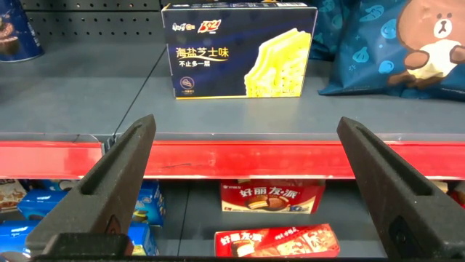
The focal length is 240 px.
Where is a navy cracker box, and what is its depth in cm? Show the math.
Pixel: (237, 43)
Endpoints: (167, 51), (309, 48)
Apparent span = sqrt((309 - 167)^2 + (51 - 48)^2) = 142 px
Real span: about 16.5 cm
Distance = focal length * real span / apparent span = 240 * 16.5 / 142 = 27.9 cm
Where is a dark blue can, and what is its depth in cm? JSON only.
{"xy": [19, 46], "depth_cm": 38.6}
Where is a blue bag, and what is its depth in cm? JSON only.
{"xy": [401, 55], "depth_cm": 26.0}
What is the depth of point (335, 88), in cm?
31.3
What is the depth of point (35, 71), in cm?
36.8
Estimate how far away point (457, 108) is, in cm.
28.6
